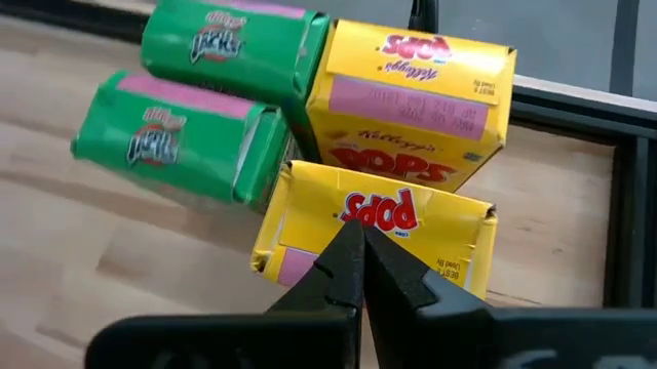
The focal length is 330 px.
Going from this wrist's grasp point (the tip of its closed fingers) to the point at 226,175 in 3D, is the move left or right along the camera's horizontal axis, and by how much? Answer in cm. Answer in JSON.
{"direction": "left", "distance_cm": 4.7}

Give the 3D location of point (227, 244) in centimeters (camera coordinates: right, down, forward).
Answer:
(-7.5, 4.1, 23.3)

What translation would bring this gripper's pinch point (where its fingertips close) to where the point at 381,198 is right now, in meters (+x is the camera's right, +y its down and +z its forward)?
(0.005, -0.014, 0.003)

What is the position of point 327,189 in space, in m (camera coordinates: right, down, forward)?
(-0.002, 0.001, 0.113)

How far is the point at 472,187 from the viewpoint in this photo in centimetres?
23.0

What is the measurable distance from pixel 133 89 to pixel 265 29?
0.05m

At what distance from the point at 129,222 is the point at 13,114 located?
0.481ft

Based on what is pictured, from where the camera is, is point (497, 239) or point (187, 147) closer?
point (187, 147)

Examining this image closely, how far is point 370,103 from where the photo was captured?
11.5cm

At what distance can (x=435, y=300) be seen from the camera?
0.06 m

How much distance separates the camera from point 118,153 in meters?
0.12

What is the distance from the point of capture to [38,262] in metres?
0.24

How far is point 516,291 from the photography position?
0.21 meters

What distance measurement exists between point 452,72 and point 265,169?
2.91 inches

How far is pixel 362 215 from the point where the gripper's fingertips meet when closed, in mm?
9

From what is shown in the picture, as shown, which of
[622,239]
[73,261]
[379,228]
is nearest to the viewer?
[379,228]

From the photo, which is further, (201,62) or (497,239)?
(497,239)

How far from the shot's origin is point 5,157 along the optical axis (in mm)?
263

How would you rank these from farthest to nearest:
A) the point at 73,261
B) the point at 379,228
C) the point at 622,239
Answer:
the point at 73,261
the point at 622,239
the point at 379,228

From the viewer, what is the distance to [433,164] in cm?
13.6

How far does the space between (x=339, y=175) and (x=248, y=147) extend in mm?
33

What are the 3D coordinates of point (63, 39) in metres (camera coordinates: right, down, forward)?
(-0.236, -0.127, 0.288)

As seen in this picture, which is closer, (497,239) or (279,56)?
(279,56)

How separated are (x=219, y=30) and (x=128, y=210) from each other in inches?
6.98

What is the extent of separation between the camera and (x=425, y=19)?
0.22 metres

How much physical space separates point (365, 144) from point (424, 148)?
0.076 ft

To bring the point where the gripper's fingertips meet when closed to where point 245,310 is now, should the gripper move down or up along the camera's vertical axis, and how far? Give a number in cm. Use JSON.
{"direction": "down", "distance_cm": 6.4}
